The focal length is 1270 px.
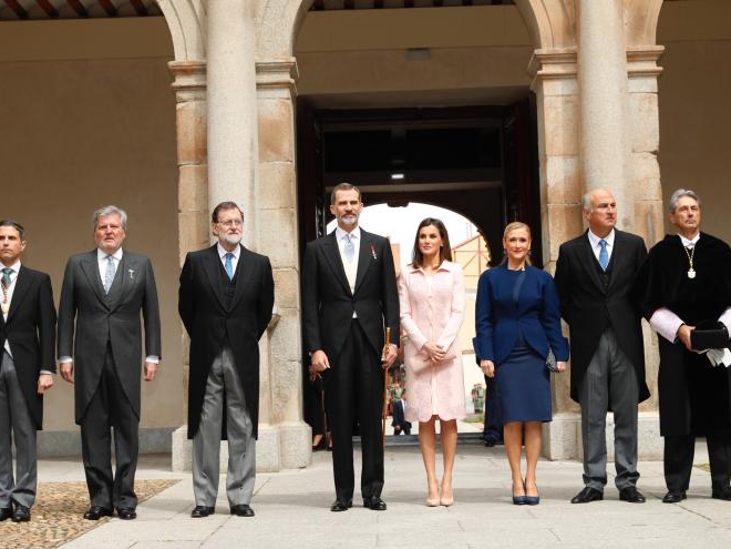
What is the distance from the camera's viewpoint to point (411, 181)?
19.8m

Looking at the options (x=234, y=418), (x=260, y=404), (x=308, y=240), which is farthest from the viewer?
(x=308, y=240)

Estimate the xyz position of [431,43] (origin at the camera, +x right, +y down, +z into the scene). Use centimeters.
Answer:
(74, -258, 1426)

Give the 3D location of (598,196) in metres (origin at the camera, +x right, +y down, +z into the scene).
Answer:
(1.31, -0.44, 7.14)

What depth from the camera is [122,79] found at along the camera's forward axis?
14806 mm

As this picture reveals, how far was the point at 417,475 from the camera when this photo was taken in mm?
9058

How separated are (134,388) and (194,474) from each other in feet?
1.85

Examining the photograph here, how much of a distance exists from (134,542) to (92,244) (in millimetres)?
9304

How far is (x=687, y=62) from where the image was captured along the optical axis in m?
14.4

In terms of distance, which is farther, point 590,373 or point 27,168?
point 27,168

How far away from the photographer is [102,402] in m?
6.87

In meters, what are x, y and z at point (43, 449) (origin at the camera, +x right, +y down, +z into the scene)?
(-3.61, 1.96, 14.36)

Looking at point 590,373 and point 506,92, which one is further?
point 506,92

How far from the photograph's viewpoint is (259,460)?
31.9 feet

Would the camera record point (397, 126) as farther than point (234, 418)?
Yes

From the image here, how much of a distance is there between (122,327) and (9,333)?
627mm

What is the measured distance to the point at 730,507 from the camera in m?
6.48

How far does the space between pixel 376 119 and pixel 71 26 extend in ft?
12.0

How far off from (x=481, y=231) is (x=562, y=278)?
15.7 meters

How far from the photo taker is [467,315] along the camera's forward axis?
160ft

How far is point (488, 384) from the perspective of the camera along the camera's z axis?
10.6 metres

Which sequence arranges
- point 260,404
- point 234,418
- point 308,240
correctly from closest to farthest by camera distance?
point 234,418
point 260,404
point 308,240

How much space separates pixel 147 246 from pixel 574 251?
8396mm
